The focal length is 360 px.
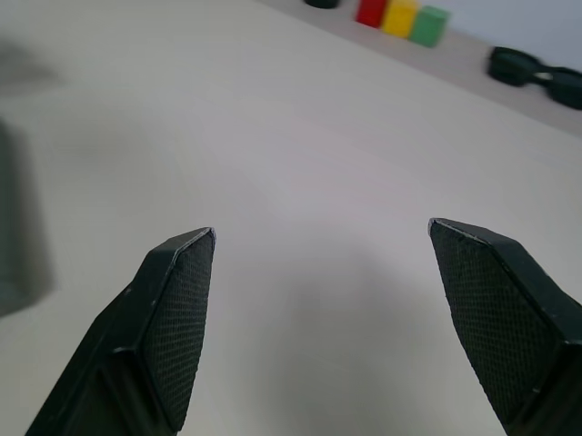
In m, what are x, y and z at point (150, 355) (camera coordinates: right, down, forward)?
(-0.023, 0.024, 0.060)

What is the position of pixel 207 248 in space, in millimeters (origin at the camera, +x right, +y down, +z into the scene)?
(-21, 8, 95)

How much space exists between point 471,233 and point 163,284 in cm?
6.7

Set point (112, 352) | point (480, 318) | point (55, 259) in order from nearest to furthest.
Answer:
point (112, 352)
point (480, 318)
point (55, 259)

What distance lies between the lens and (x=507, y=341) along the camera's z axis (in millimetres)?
67

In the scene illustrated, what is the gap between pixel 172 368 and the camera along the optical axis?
6.8 cm

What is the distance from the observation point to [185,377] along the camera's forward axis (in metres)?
0.074

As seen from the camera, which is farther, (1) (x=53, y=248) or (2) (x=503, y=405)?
(1) (x=53, y=248)

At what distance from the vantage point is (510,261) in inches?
2.72

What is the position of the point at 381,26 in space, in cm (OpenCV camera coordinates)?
(14.4, -29.1, 54.6)

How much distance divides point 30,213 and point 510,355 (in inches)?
10.03

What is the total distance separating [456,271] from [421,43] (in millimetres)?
547

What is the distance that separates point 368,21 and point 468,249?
55.0cm

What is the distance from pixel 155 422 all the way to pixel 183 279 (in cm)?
2.7

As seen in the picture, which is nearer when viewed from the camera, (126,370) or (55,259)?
(126,370)

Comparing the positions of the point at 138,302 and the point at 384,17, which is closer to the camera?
the point at 138,302

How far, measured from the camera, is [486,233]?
80mm

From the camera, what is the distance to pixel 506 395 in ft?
0.223

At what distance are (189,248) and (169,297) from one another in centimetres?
1.5

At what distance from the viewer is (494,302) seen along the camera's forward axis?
7.1cm

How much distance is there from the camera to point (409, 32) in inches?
20.81

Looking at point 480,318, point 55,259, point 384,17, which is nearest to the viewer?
point 480,318

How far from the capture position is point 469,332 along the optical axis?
0.081 metres
